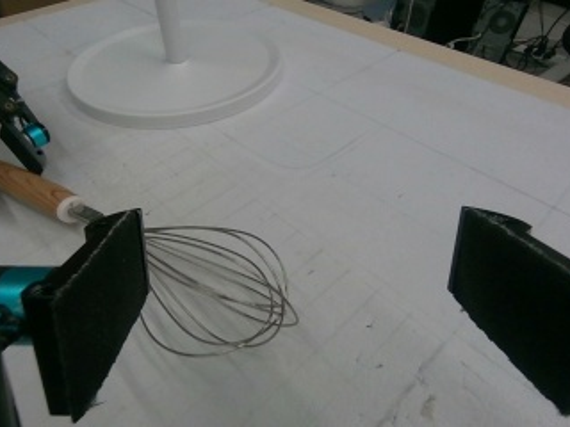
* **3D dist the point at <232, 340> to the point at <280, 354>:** 2.4 cm
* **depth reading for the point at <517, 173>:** 27.8 cm
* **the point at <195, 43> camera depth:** 40.2 cm
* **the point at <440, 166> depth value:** 28.2 cm
